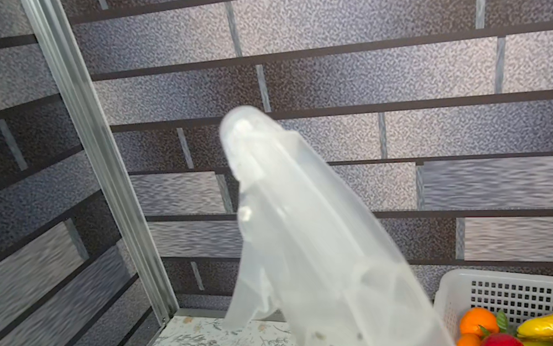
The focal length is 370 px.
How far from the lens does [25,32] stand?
66.0 cm

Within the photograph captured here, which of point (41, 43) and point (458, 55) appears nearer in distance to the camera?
point (458, 55)

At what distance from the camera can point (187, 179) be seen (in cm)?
74.1

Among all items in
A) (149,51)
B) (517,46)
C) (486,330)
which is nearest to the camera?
(517,46)

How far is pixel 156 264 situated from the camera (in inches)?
33.34

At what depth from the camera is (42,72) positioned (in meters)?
0.676

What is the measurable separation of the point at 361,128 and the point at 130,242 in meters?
0.522

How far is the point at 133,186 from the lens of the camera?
79.1cm

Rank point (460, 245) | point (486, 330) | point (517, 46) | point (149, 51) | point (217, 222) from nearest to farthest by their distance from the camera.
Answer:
1. point (517, 46)
2. point (486, 330)
3. point (460, 245)
4. point (149, 51)
5. point (217, 222)

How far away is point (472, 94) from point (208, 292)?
65.2 centimetres

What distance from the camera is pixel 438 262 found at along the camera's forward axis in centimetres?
62.6

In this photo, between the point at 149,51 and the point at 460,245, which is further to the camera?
the point at 149,51

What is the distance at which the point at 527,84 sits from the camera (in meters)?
0.480

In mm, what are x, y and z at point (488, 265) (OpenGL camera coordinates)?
(376, -152, -595)

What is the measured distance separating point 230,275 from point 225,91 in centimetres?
36.6

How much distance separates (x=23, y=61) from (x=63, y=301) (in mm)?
360

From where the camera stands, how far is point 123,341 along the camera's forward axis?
788 millimetres

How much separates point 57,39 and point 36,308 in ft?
1.303

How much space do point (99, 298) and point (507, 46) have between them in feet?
2.594

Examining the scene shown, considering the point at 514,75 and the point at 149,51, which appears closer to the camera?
the point at 514,75

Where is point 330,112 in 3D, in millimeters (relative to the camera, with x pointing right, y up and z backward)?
(92, 89, -597)

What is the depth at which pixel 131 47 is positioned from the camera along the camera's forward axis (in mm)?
670

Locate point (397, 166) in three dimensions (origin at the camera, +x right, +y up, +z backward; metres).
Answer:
(0.203, 0.010, -0.589)
